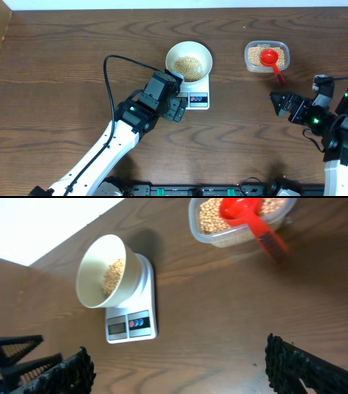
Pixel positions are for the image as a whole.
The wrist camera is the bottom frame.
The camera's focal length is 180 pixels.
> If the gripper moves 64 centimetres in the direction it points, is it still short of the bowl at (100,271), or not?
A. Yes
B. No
B. No
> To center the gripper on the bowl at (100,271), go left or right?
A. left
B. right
A. left
